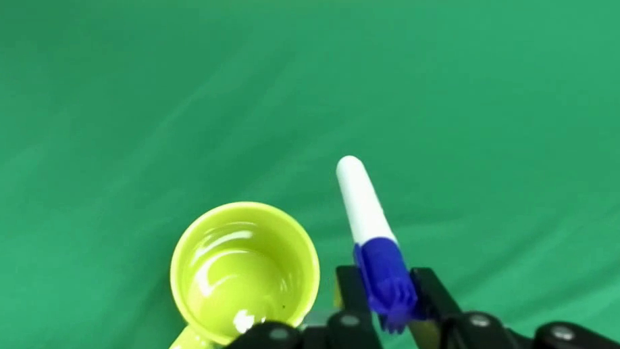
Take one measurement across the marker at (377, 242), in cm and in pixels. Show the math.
Actual size ≈ 1.6 cm
Edge pixels: (354, 251), (394, 237)
Size in pixels = √((394 − 354)² + (251 − 237)²) = 42 px
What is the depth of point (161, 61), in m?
0.421
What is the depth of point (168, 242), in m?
0.381
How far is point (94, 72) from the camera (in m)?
0.408
